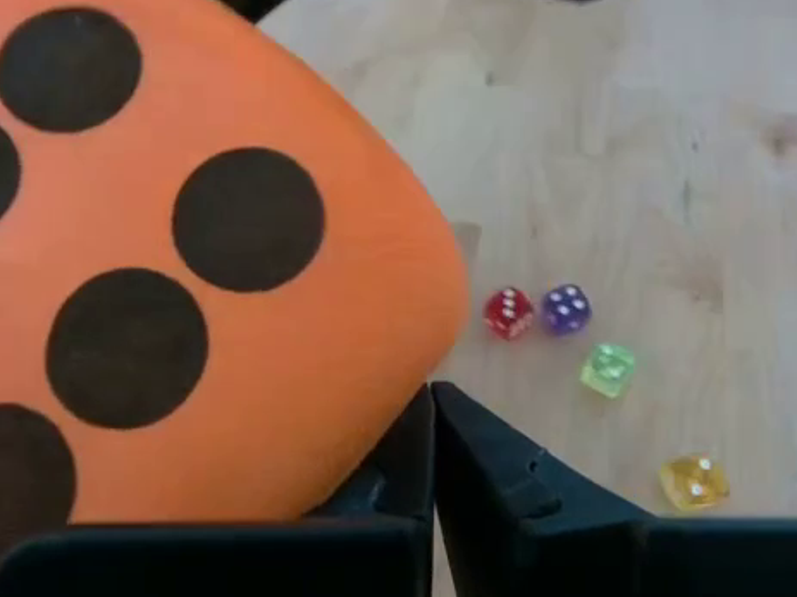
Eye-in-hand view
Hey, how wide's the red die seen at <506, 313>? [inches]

~0.7 in.

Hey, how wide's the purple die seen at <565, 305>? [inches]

~0.7 in.

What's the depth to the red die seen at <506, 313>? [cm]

~20.8 cm.

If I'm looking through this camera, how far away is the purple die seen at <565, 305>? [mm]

~206 mm.

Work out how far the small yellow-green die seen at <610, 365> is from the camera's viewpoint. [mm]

~191 mm.

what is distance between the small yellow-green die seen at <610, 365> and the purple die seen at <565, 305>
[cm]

~2.7 cm.

